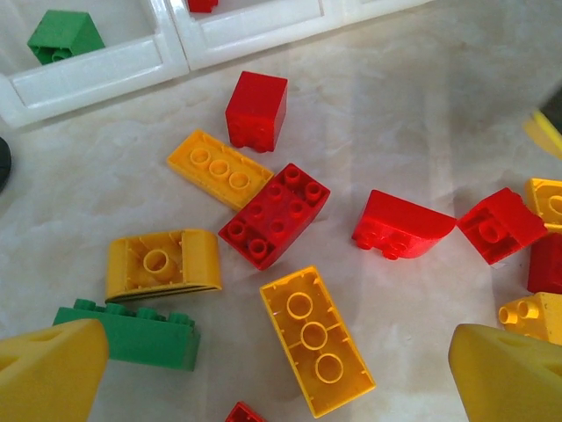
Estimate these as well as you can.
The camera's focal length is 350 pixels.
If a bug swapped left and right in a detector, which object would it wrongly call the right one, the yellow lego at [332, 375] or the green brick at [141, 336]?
the green brick

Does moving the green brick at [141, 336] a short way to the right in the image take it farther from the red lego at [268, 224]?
no

